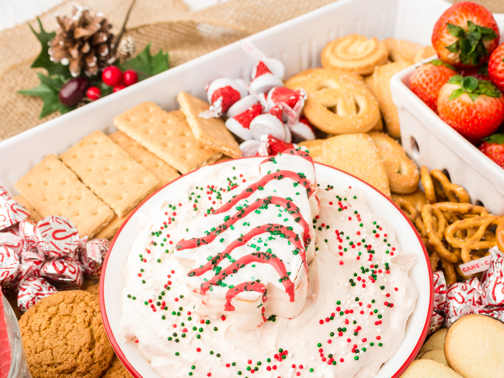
Query: Range to the pinecone near (82, 42)?
Result: 15.8 inches
Query: For the log: distance between the strawberry near (471, 106) and the red and white striped wrapper near (501, 282)?
Result: 3.3 inches
Query: I'd like to know how much farther the graham cracker near (166, 137) is than the red and white striped wrapper near (501, 282) from where the camera is.
Result: 2.8 inches
Query: Find the real distance, not the image one, between the christmas tree shaped snack cake near (256, 246) and the gingersnap cookie near (66, 344).
Result: 3.7 inches
Query: how far away is the gingersnap cookie near (66, 344) from the camera in this shot
Result: 10.5 inches
Query: If you measured straight from point (41, 364) to the pinecone near (82, 42) with a ruler, what would you get?
Result: 8.9 inches
